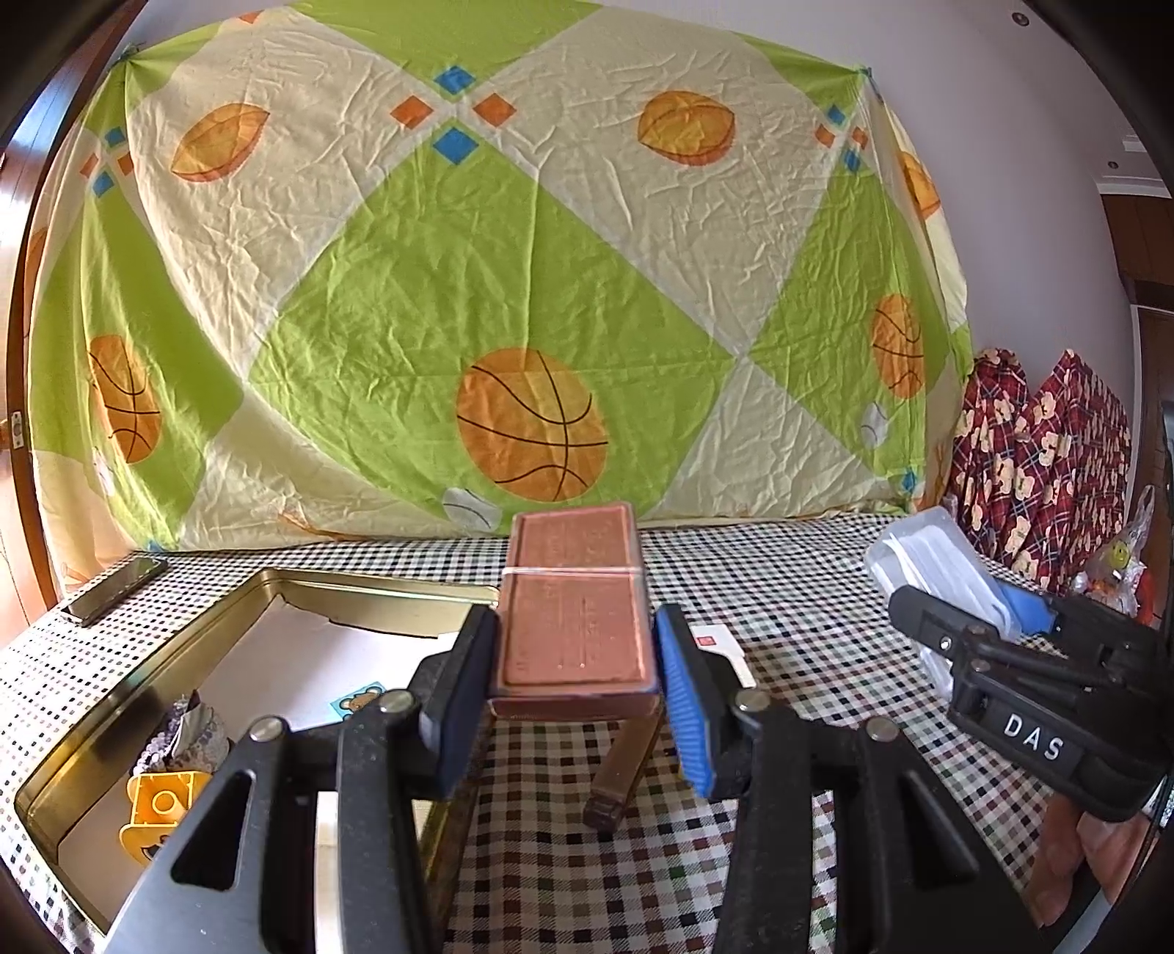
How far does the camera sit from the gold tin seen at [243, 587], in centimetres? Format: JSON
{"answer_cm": 25.7}
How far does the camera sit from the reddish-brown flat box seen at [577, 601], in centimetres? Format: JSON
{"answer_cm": 12.0}
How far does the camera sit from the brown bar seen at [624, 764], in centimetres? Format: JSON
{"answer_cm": 17.3}
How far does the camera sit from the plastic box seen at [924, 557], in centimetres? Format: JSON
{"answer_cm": 14.8}
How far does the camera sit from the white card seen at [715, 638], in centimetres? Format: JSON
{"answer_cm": 26.9}
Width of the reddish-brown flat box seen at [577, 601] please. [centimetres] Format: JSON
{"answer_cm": 4.0}
